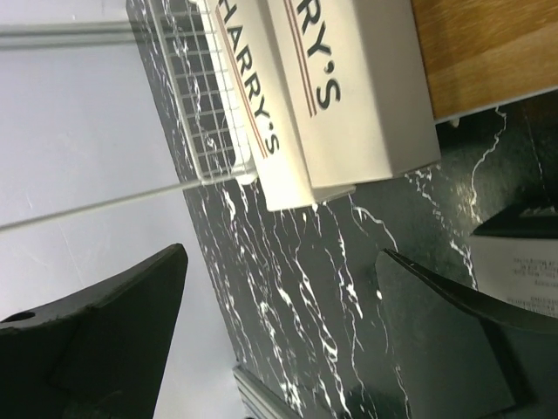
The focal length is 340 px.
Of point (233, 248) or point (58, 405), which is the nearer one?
point (58, 405)

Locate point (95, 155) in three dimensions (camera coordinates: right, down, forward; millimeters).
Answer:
(-351, -108, 636)

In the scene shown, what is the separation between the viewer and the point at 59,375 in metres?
0.066

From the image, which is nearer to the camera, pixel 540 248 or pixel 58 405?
pixel 58 405

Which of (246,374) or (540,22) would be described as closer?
(540,22)

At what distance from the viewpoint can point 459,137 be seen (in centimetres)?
15.3

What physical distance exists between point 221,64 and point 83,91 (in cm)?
48.2

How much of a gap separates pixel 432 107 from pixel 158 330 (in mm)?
140

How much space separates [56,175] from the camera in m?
0.607

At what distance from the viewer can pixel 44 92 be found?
0.608 m

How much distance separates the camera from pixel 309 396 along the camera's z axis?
397mm

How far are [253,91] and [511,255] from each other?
0.505 ft

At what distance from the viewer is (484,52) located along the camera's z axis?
12.1 centimetres

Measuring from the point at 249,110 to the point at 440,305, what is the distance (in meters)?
0.163

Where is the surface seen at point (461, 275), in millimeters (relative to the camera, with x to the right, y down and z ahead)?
(91, 32, 172)

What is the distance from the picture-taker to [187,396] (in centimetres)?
68.6

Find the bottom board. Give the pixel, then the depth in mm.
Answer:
[488, 52], 120 mm

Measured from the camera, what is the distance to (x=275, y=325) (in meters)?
0.423
